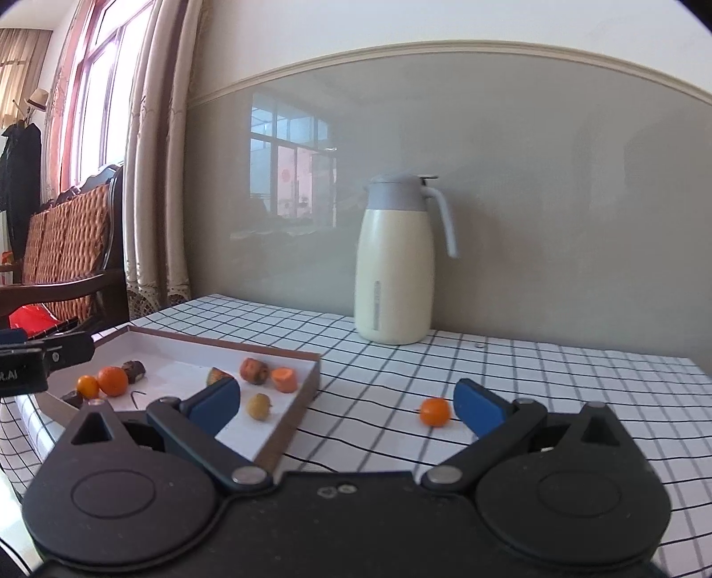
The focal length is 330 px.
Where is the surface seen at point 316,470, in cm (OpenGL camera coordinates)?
(-2.8, -14.9, -26.9)

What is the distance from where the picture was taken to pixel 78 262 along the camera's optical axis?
87.6cm

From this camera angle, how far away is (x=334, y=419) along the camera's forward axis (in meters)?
0.35

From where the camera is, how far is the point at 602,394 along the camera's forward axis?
35.1cm

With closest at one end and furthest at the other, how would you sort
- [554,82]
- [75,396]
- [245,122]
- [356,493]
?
[356,493] → [75,396] → [554,82] → [245,122]

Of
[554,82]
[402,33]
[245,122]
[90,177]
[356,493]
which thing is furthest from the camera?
[90,177]

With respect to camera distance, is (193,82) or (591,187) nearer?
(591,187)

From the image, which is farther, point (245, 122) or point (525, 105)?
point (245, 122)

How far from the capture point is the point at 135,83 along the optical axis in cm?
64.9

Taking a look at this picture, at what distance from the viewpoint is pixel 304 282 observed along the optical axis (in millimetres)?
730

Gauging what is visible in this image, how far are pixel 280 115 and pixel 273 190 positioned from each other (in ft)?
0.59

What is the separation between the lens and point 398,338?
535 mm

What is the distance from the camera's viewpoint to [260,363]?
40.4 cm

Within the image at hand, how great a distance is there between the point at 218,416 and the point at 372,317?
17.42 inches

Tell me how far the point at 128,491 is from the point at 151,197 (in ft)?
2.92

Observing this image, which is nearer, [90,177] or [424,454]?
[424,454]

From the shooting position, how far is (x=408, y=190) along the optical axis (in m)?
0.49

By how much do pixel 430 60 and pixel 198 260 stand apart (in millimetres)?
761

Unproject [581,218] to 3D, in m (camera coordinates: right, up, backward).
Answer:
(0.414, 0.151, -0.469)

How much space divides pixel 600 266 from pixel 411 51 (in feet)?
1.80

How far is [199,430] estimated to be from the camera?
71mm

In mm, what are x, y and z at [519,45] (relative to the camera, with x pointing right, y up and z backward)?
(327, 494, -424)

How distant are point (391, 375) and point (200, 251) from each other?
0.66 meters
